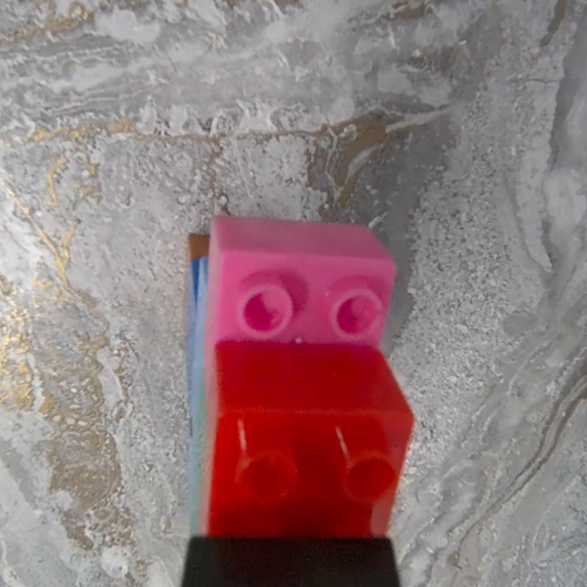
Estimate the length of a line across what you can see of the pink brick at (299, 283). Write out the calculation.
True span ≈ 3.4 cm
Edges: (208, 280), (392, 288)
Apparent span = √((392 − 208)² + (288 − 280)²) = 184 px
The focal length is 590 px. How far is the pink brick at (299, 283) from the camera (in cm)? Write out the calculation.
Depth = focal length × true span ÷ apparent span = 590 × 3.4 ÷ 184 = 10.9 cm
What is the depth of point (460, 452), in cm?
26.3
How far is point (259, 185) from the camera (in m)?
0.192
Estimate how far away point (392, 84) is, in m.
0.187
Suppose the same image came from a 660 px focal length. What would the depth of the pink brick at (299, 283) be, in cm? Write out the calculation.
Depth = focal length × true span ÷ apparent span = 660 × 3.4 ÷ 184 = 12.2 cm
